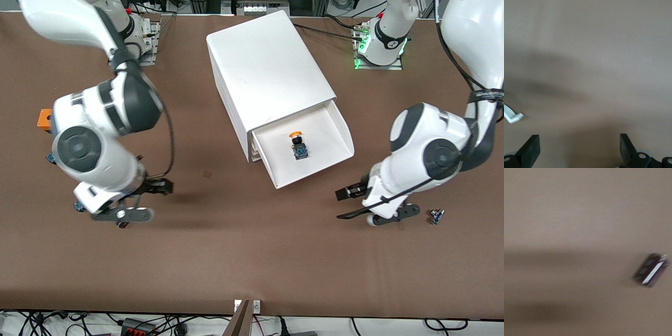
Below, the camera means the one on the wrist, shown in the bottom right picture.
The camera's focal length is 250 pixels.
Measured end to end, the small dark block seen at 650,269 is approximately 58 mm.
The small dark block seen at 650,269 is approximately 36 mm in width.
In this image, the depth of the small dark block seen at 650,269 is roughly 393 mm.
